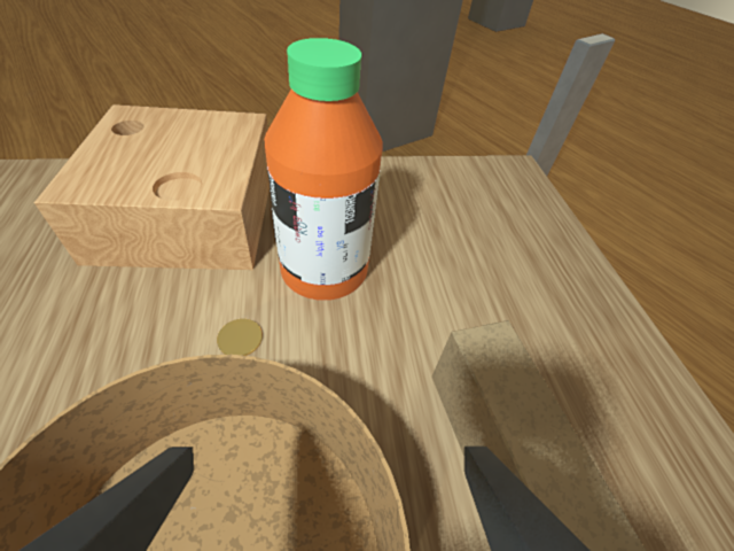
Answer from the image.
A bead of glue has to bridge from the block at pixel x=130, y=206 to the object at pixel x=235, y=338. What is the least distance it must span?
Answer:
0.038 meters
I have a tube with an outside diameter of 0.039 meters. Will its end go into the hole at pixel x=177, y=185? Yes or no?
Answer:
no
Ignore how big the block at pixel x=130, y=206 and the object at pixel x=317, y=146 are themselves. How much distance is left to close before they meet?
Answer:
0.017 meters
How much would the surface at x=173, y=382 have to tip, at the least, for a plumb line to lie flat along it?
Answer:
2 degrees
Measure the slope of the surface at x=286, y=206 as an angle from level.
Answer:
90 degrees
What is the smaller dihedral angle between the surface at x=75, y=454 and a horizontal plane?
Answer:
88 degrees
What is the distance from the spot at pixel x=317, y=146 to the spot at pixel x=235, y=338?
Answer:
0.113 meters
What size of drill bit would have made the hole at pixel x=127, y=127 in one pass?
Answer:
0.019 meters
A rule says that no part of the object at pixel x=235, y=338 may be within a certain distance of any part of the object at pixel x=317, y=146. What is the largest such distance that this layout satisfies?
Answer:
0.031 meters
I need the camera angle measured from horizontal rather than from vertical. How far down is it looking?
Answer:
49 degrees
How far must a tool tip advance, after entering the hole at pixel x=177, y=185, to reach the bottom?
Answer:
0.004 meters
